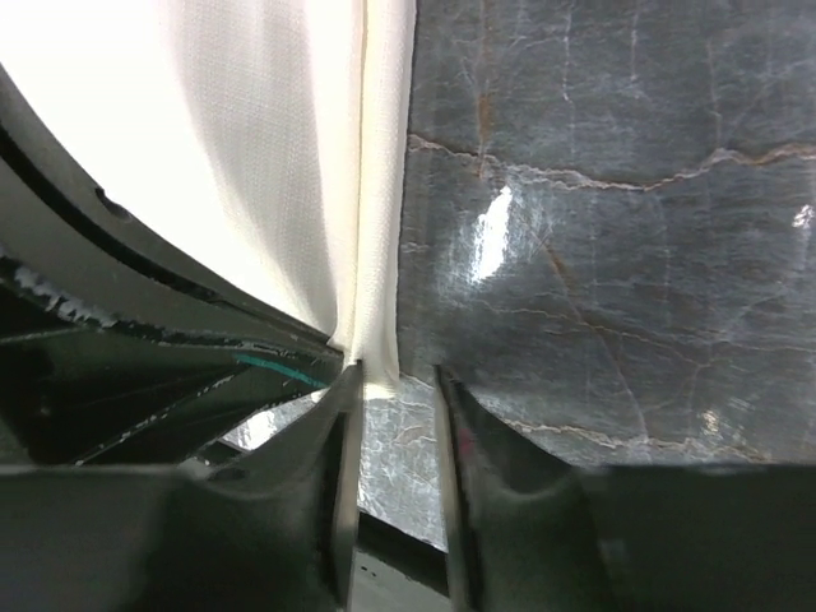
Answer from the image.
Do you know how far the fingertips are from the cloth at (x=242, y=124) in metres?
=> My estimate: 0.095 m.
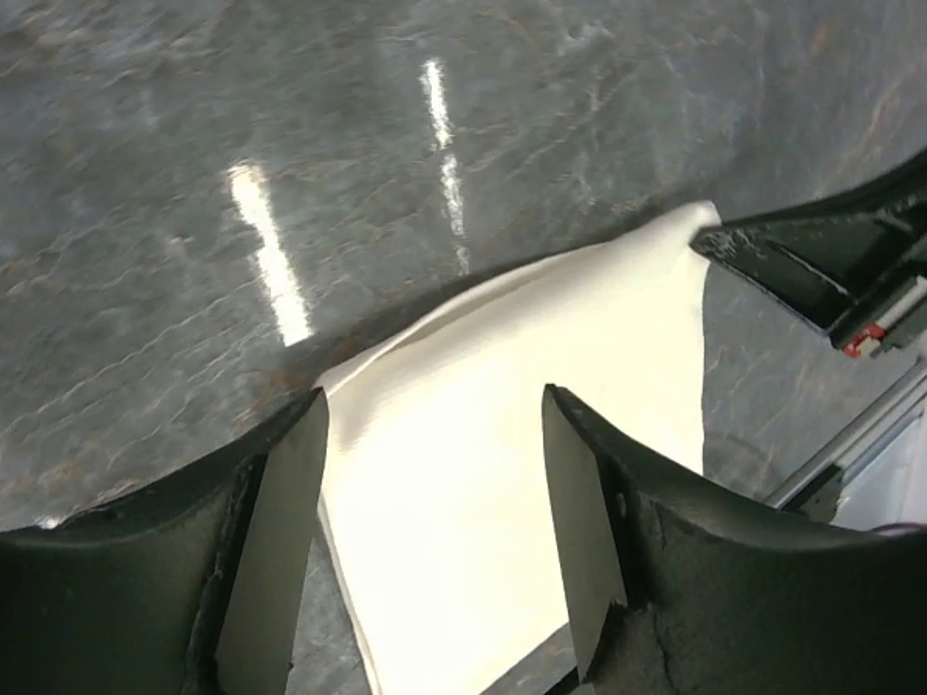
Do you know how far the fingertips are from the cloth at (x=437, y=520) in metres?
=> My estimate: 0.160 m.
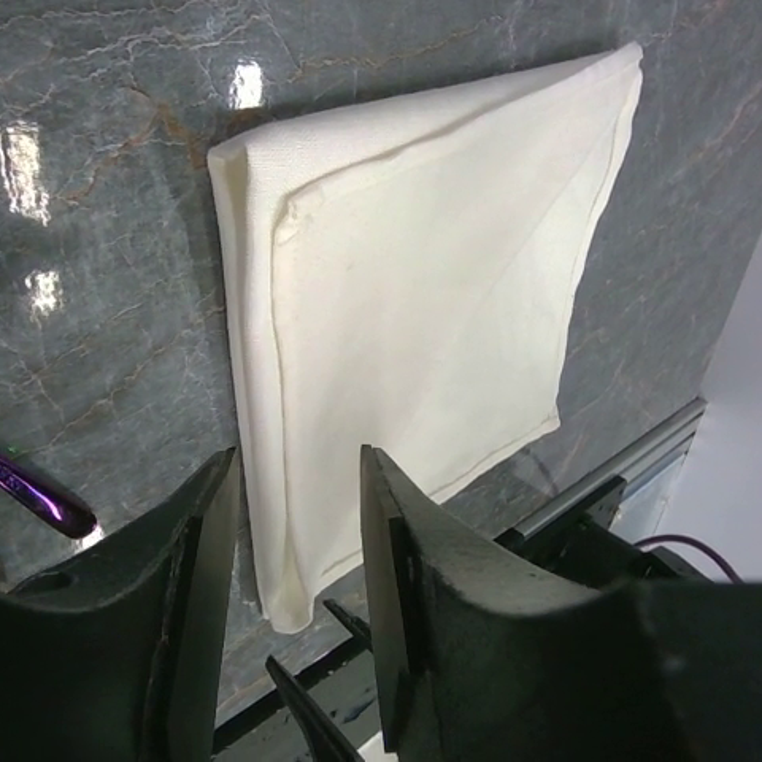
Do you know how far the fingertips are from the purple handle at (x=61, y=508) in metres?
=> My estimate: 0.104 m.
